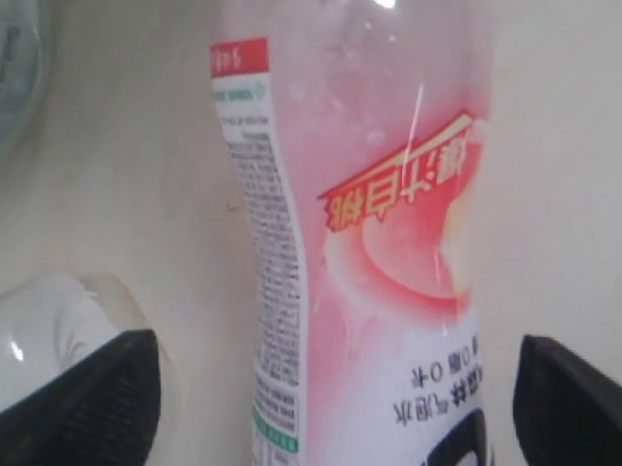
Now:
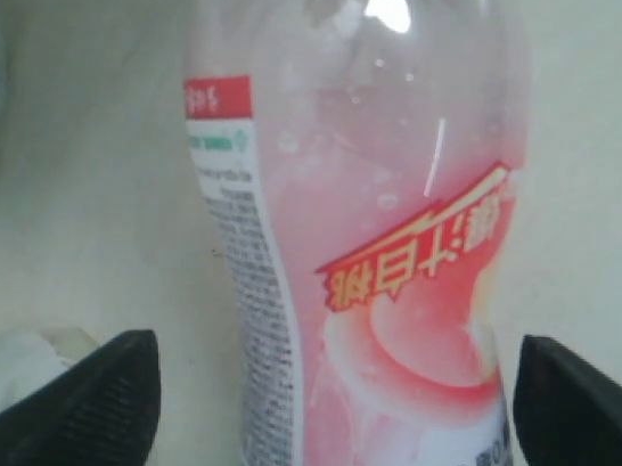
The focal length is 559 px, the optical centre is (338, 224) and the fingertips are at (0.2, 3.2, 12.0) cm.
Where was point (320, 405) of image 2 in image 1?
[322, 310]
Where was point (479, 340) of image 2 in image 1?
[451, 259]
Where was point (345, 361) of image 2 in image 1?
[342, 273]
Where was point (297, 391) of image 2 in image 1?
[303, 300]
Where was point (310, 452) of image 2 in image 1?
[313, 350]
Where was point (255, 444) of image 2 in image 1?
[268, 350]
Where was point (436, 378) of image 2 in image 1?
[416, 288]
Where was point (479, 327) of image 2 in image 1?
[451, 248]
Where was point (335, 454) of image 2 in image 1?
[333, 350]
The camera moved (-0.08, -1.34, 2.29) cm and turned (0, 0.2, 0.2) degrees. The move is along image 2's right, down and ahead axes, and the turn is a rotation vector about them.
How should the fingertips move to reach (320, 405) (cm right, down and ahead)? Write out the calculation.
Same point in image 1: (322, 310)
Lens distortion: small
Corrected for the turn = (322, 310) rotated by (0, -0.2, -0.2) degrees = (320, 310)
Disparity in y = 310 − 405 = -95 px
Pixels from centre = 310 − 224 = 86 px
Depth = (focal length × move down − pixels from centre × move ahead) / disparity = (559 × (-1.34) − 86 × 2.29) / (-95) = (-749.06 − 196.94) / (-95) = -946 / (-95) = 10.0 cm
Right of the camera = (x − centre x) × depth / focal length = (320 − 338) × 10.0 / 559 = -0.3 cm
Down from the camera = (y − centre y) × depth / focal length = (405 − 224) × 10.0 / 559 = 3.2 cm
From the fingertips = (right, down, depth) − fingertips = (-0.3, 3.2, 10.0) − (0.2, 3.2, 12.0) = (-0.5, 0.0, -2.0) cm
Between the fingers? yes
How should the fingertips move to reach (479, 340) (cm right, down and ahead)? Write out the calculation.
Same point in image 1: (451, 259)
Lens distortion: small
Corrected for the turn = (451, 259) rotated by (0, -0.2, -0.2) degrees = (449, 259)
Disparity in y = 259 − 340 = -81 px
Pixels from centre = 259 − 224 = 35 px
Depth = (focal length × move down − pixels from centre × move ahead) / disparity = (559 × (-1.34) − 35 × 2.29) / (-81) = (-749.06 − 80.15) / (-81) = -829.21 / (-81) = 10.2 cm
Right of the camera = (x − centre x) × depth / focal length = (479 − 338) × 10.2 / 559 = 2.6 cm
Down from the camera = (y − centre y) × depth / focal length = (340 − 224) × 10.2 / 559 = 2.1 cm
From the fingertips = (right, down, depth) − fingertips = (2.6, 2.1, 10.2) − (0.2, 3.2, 12.0) = (2.4, -1.1, -1.8) cm
Between the fingers? maybe
